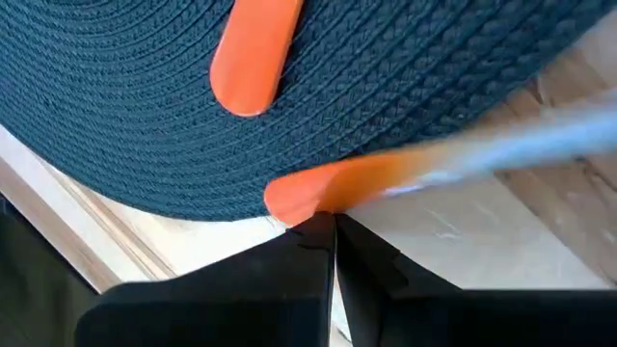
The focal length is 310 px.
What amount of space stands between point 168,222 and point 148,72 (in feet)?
0.241

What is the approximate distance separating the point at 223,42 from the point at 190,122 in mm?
39

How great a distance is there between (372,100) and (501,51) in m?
0.034

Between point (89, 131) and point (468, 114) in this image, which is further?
point (89, 131)

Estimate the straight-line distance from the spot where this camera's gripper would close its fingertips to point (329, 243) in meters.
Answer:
0.031

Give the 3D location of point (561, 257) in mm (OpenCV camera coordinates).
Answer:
(70, 23, 86)

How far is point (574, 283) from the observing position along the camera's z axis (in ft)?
0.283

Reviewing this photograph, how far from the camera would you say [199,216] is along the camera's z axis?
0.144m

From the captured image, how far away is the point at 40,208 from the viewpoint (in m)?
0.229

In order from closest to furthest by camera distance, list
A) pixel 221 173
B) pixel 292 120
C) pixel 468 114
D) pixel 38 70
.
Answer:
pixel 468 114 → pixel 292 120 → pixel 221 173 → pixel 38 70

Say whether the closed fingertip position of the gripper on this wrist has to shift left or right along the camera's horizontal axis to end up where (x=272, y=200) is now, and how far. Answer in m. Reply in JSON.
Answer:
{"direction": "left", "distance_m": 0.024}

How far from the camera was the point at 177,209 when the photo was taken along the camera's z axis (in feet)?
0.488

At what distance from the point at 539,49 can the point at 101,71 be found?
0.157 m

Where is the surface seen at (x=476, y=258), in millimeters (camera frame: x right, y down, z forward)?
(53, 26, 97)

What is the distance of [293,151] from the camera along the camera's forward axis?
0.364 feet

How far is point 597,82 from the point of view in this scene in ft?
0.232

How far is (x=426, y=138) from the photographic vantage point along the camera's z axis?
0.091 metres

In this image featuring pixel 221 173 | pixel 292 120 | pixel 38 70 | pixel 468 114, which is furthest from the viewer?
pixel 38 70

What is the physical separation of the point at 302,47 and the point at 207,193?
0.075m

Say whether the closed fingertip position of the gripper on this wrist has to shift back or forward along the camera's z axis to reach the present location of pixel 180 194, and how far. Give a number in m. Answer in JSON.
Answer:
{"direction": "forward", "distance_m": 0.035}

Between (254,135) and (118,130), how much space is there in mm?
75

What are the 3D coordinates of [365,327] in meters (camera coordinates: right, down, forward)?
(0.013, 0.034, 0.070)

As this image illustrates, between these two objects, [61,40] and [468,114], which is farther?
[61,40]

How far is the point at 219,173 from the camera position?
0.423ft

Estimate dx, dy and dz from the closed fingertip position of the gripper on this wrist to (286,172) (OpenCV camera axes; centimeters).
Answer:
(-1.8, -1.9, 0.6)

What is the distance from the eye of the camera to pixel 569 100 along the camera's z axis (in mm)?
74

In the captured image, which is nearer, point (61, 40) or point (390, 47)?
point (390, 47)
